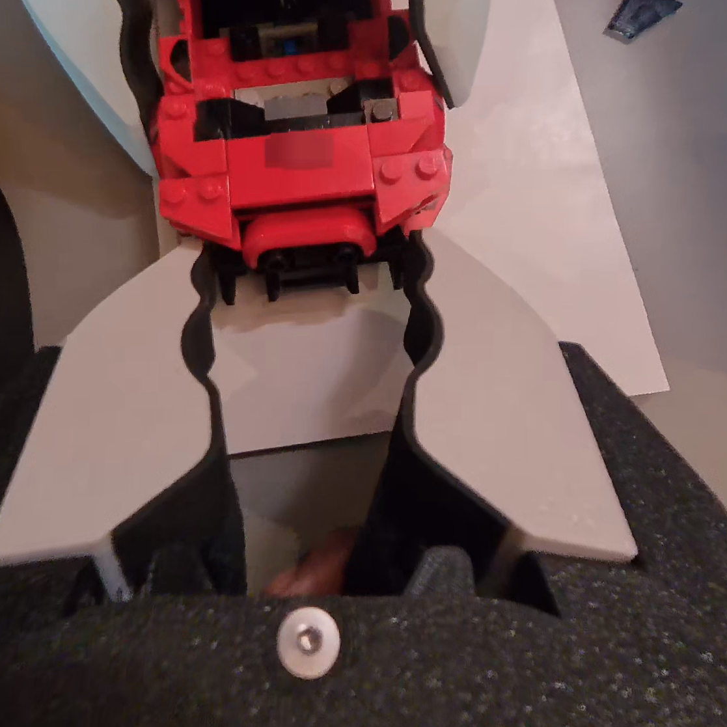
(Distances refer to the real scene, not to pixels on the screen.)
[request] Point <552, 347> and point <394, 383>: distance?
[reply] about 5.8 cm
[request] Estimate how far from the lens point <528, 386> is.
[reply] about 8.7 cm
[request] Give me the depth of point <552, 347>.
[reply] about 9.4 cm
